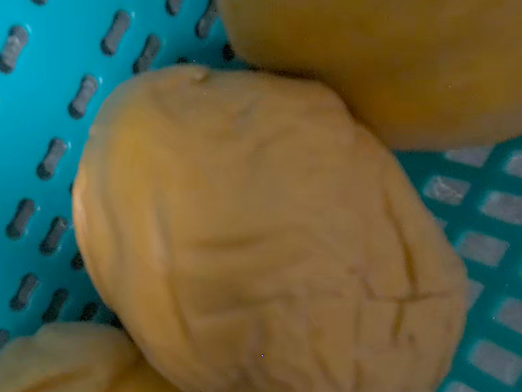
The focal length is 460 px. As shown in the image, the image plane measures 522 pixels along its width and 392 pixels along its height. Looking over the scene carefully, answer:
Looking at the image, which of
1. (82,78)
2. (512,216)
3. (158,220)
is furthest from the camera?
(512,216)

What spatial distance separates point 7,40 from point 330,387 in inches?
3.43

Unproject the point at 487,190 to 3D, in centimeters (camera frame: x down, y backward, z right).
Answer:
(0.0, -13.8, 5.2)

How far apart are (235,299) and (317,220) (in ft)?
0.06

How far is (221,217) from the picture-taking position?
0.246 feet

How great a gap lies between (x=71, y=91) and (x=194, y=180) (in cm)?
4.1

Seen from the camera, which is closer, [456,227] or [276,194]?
[276,194]

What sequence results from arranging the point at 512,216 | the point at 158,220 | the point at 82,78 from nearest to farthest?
the point at 158,220 < the point at 82,78 < the point at 512,216

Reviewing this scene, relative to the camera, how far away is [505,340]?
0.12m

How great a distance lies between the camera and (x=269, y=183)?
7.8cm

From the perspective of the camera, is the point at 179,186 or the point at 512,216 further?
the point at 512,216

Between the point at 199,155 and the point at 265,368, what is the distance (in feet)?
0.11

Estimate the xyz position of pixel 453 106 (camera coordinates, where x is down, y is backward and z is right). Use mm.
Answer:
(-14, -92, 30)

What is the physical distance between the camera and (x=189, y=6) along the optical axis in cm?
10.7

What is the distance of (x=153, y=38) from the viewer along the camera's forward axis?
105mm

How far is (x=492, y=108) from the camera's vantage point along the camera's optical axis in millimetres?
93

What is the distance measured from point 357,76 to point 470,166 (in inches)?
2.58

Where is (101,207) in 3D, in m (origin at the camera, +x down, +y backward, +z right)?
(0.002, -0.078, -0.028)

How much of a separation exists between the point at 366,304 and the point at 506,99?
0.128 ft

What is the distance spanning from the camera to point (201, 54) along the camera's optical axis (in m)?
0.11

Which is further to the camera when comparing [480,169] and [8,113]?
[480,169]

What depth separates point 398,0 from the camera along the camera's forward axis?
0.08m

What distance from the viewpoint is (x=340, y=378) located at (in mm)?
81
